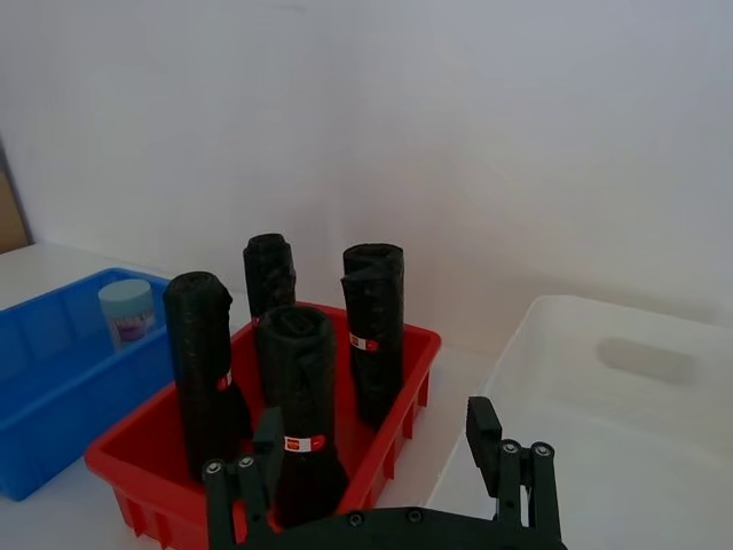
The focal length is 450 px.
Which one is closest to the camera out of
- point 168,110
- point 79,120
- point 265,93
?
point 265,93

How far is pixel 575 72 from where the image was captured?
1.241ft

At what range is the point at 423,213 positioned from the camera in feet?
1.599

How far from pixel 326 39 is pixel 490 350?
0.378 m

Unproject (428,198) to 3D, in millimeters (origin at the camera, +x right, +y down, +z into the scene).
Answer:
(68, -81, 478)

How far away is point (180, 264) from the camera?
683mm

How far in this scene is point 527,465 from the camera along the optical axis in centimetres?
13.8

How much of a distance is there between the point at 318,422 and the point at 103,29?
591mm

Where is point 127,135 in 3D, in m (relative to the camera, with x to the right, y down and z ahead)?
(-0.330, -0.195, 0.624)

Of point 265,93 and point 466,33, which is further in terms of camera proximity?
point 265,93

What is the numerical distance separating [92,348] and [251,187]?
264 millimetres

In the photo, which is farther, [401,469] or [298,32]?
[298,32]

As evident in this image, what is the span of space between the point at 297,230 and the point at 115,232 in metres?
0.349

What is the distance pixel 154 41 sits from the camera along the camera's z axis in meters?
0.547

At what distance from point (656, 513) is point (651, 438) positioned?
7.6cm

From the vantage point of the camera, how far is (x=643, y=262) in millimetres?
411

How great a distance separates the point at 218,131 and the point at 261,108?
7.5cm

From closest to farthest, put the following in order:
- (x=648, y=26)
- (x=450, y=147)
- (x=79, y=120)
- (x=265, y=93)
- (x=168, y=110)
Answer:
(x=648, y=26), (x=450, y=147), (x=265, y=93), (x=168, y=110), (x=79, y=120)

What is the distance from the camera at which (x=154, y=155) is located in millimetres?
618

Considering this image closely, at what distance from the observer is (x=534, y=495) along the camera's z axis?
0.126 meters

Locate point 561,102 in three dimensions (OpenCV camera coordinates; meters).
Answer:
(0.172, -0.151, 0.391)

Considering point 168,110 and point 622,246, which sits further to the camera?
point 168,110

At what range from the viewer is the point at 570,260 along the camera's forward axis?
439 mm
